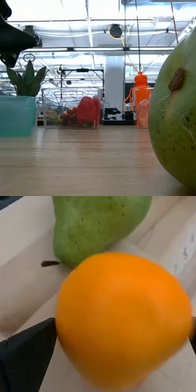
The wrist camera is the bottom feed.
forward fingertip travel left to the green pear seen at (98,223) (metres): 0.033
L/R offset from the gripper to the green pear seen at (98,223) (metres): 0.015 to the left
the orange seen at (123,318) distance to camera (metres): 0.077
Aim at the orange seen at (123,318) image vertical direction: up
